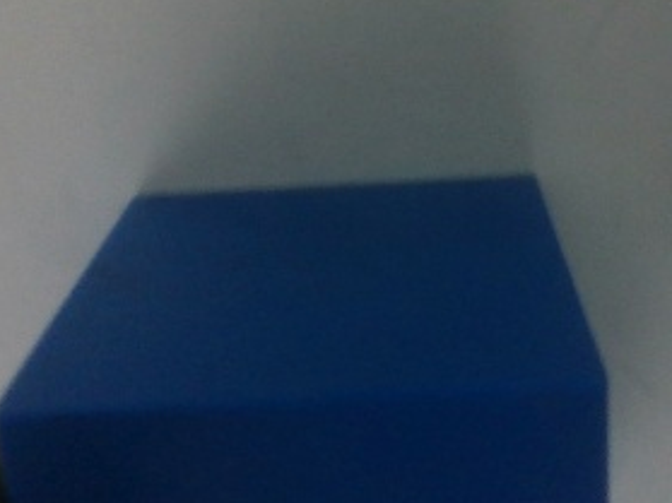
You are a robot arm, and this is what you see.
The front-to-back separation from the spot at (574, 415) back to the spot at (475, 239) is 28 mm.
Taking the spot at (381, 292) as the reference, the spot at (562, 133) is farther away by 26 mm.
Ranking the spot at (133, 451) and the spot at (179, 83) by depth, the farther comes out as the spot at (179, 83).
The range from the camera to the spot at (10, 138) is 138 mm.
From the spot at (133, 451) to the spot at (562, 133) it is 70 mm.
